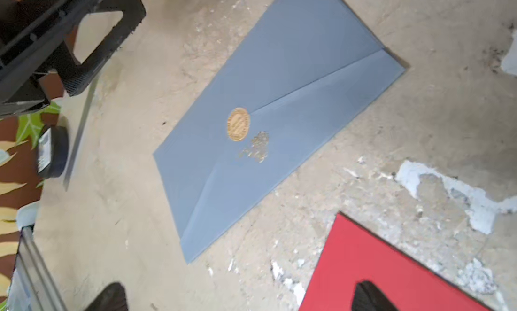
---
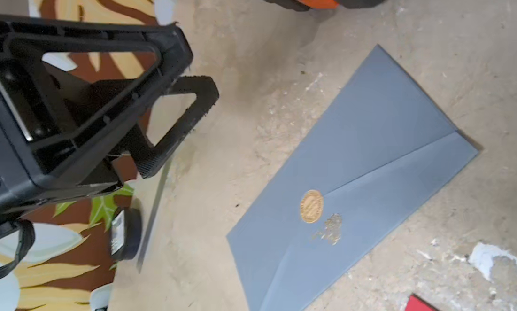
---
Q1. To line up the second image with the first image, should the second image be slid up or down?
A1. up

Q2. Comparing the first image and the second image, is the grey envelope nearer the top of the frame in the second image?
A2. no

